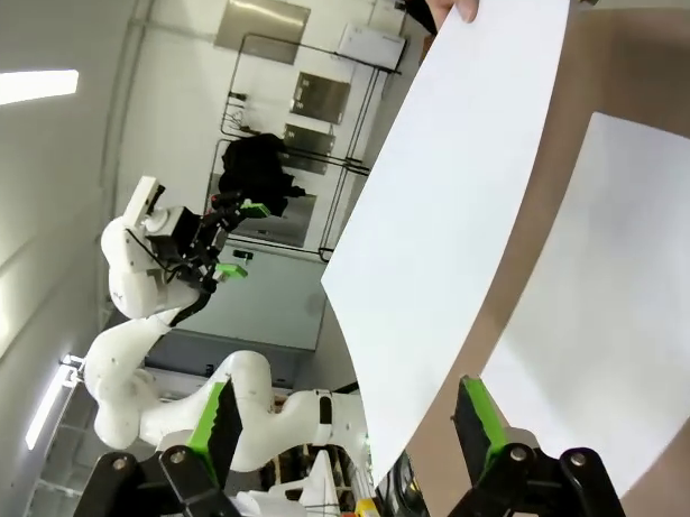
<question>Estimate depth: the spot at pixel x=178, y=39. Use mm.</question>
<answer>~3490 mm</answer>
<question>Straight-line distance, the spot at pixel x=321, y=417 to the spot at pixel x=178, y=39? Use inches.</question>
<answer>~161.1 in</answer>
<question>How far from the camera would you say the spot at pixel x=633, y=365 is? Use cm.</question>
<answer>~23.1 cm</answer>
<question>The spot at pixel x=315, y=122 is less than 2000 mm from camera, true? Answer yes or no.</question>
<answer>no</answer>
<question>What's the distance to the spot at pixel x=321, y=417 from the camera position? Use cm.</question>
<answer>~76.3 cm</answer>
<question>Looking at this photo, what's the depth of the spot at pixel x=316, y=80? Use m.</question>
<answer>~3.826 m</answer>
